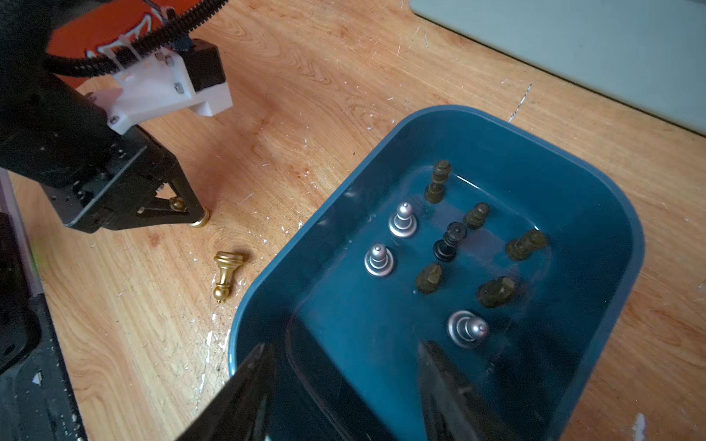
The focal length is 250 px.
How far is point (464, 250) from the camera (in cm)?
21.3
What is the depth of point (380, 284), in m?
0.213
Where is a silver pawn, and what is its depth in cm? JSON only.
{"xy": [403, 221], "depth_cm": 22.0}
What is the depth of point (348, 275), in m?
0.220
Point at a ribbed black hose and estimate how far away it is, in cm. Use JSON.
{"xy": [150, 46], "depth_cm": 15.2}
